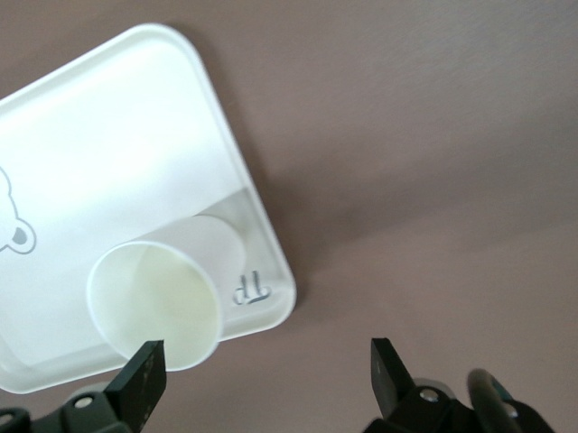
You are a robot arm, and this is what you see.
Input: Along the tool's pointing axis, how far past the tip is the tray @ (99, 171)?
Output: 9.9 cm.
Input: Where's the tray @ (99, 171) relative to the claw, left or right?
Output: Left.
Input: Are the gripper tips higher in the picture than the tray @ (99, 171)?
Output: No.
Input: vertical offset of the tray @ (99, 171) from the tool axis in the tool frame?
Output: Up 8.2 cm.
